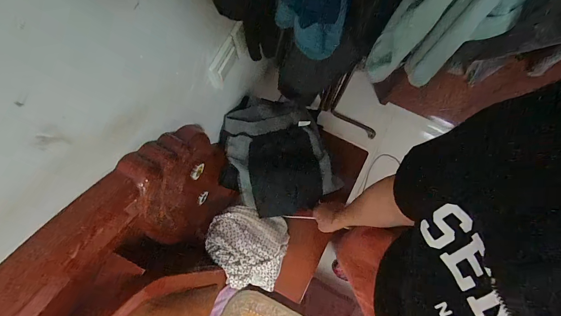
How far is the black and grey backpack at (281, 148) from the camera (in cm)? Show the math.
Edges: (220, 181), (342, 182)
Physical size ≈ 34.0 cm
Apparent size = √((342 − 220)² + (182 − 181)²) = 122 px
Focal length ≈ 270 px
Distance = focal length × physical size ÷ apparent size = 270 × 34.0 ÷ 122 = 75.2 cm
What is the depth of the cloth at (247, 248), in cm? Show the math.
Edges: (240, 204), (240, 289)
Physical size ≈ 22.8 cm
Apparent size = 289 − 204 = 85 px
Distance = focal length × physical size ÷ apparent size = 270 × 22.8 ÷ 85 = 72.4 cm
